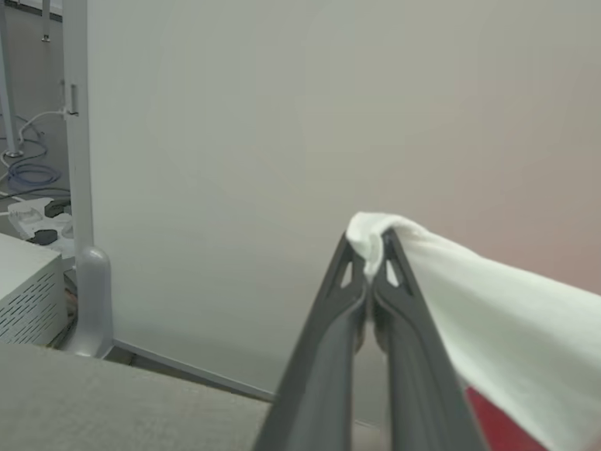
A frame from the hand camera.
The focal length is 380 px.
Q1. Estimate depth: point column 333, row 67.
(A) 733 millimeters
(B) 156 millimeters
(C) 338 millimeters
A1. C

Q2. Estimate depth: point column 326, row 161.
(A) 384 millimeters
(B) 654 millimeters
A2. A

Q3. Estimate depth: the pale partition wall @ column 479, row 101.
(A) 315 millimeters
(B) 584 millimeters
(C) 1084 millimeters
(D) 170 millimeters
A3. A

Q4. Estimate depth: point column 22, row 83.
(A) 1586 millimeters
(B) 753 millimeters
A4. A

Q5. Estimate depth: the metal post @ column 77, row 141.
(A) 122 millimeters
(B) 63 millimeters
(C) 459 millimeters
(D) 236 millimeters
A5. C

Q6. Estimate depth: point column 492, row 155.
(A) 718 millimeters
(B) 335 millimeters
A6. B

